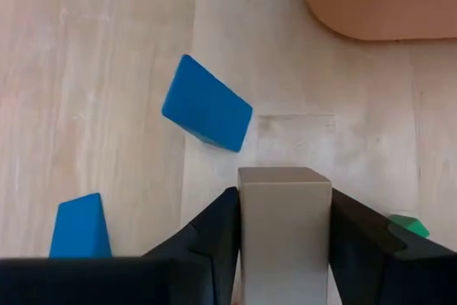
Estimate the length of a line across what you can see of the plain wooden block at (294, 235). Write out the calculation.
Real span ~ 2.8 cm
Endpoints: (242, 235), (329, 235)
Apparent span = 329 - 242 = 87 px
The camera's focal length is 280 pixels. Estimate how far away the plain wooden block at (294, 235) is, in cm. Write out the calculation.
Depth = focal length * real span / apparent span = 280 * 2.8 / 87 = 9.0 cm
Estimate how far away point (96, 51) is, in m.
0.20
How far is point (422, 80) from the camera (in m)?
0.17
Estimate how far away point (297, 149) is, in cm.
16.9
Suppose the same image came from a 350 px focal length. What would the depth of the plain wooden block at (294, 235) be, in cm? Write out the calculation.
Depth = focal length * real span / apparent span = 350 * 2.8 / 87 = 11.3 cm
